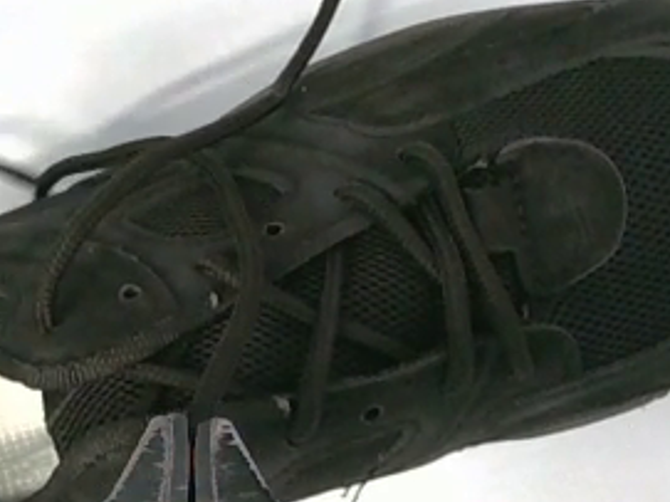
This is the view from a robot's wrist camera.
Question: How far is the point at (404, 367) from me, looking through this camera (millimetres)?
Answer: The camera sees the point at (404, 367) at a depth of 178 millimetres.

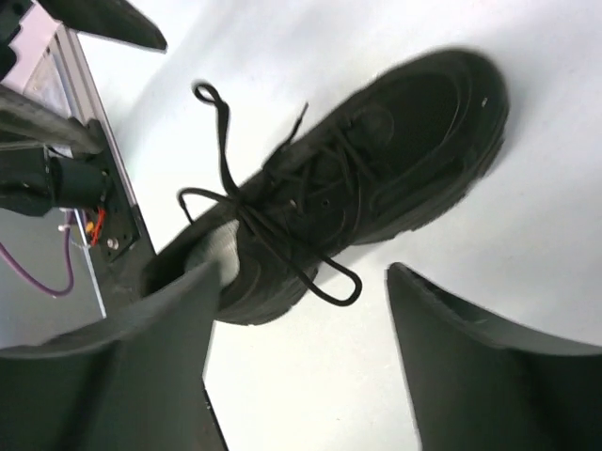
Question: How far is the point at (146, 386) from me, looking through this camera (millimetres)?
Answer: The camera sees the point at (146, 386) at a depth of 83 millimetres.

